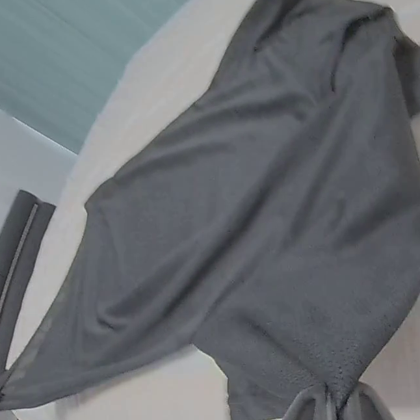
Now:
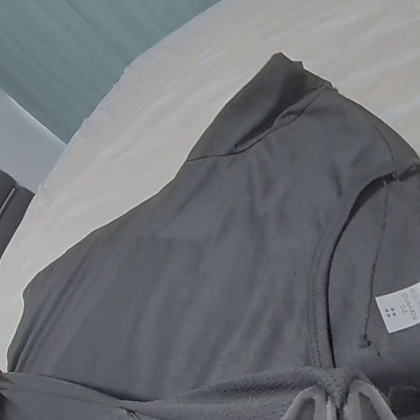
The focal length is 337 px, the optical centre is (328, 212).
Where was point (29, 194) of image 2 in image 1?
[51, 206]
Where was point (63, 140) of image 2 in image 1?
[75, 150]
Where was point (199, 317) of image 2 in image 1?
[240, 157]
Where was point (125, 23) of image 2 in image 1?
[118, 28]
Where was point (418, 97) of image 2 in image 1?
out of view
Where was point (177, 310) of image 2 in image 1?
[222, 163]
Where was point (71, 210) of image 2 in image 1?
[108, 171]
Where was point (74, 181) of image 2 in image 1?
[104, 154]
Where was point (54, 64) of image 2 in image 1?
[56, 81]
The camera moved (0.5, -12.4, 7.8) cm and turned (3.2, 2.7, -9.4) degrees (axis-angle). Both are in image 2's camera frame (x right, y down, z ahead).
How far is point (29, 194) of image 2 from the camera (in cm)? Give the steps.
Match in image 1: (51, 206)
Lens distortion: too large to triangulate
Depth by eye ≈ 182.1 cm
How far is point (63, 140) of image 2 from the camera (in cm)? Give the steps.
Match in image 1: (75, 150)
Lens distortion: too large to triangulate
Depth by eye ≈ 213.2 cm
